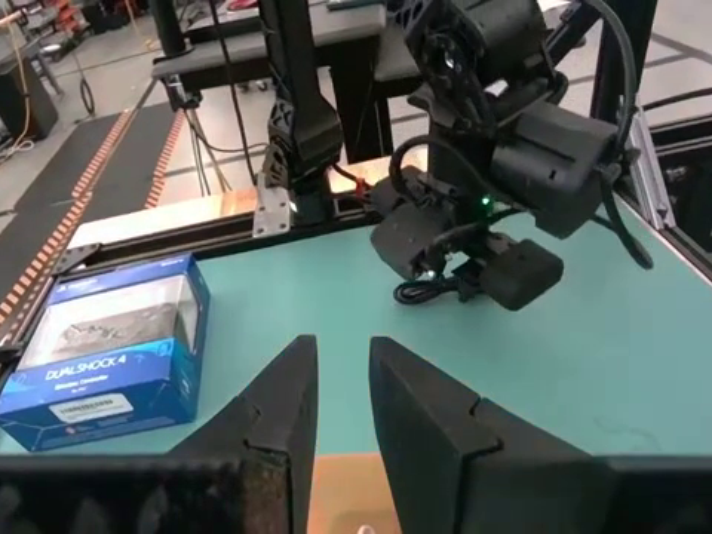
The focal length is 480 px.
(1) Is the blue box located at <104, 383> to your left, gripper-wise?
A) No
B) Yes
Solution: B
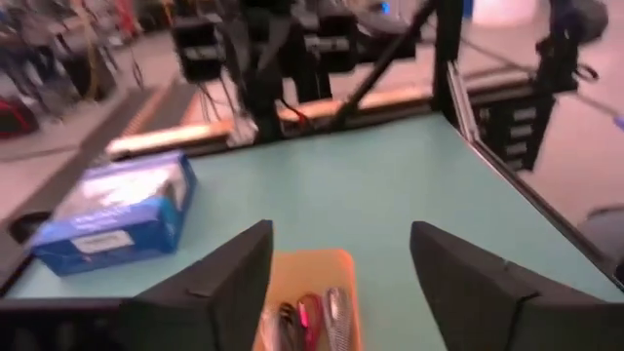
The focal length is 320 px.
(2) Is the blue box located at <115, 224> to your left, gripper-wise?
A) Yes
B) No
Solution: A
